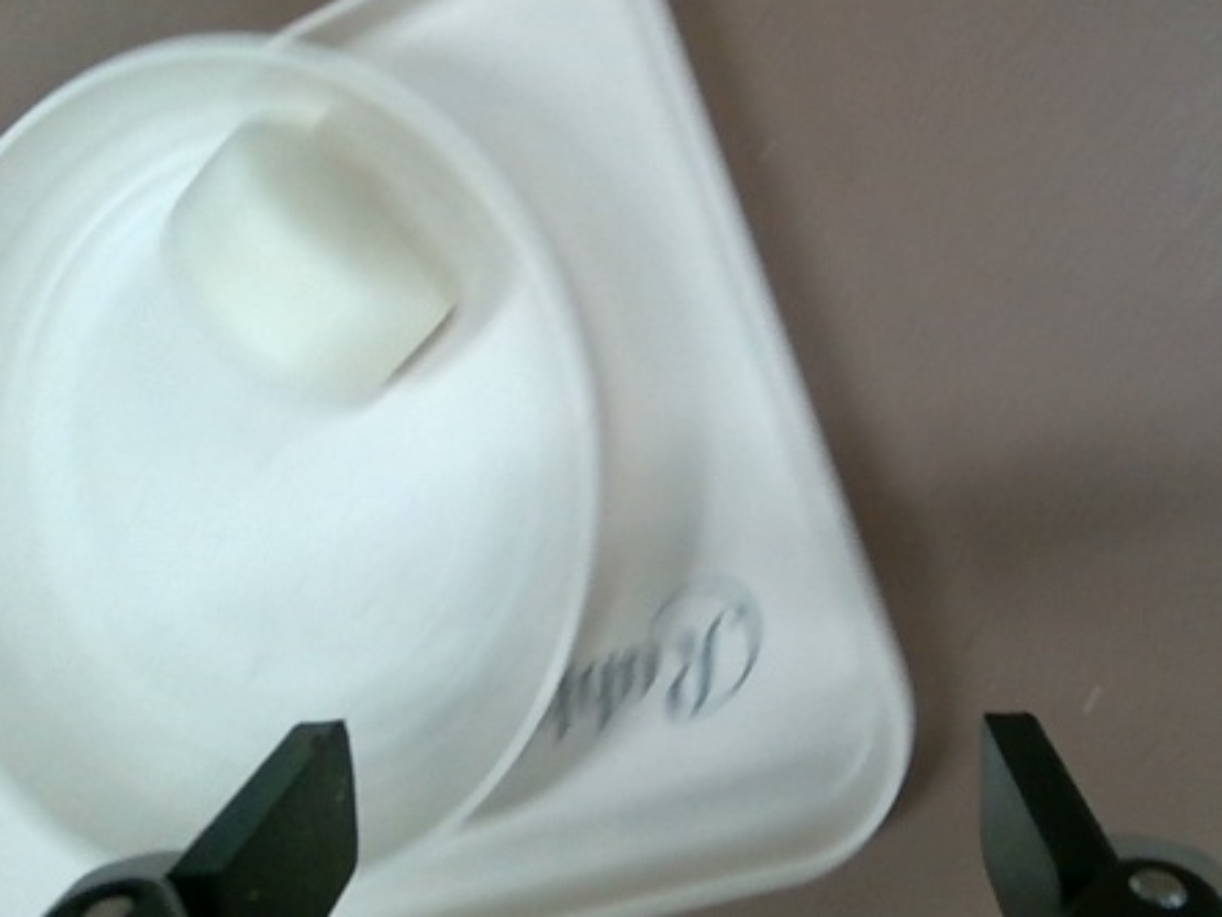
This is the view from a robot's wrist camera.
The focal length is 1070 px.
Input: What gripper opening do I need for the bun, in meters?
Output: I'd say 0.061 metres.
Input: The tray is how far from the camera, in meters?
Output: Its depth is about 0.233 metres.
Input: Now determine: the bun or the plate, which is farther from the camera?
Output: The plate is farther.
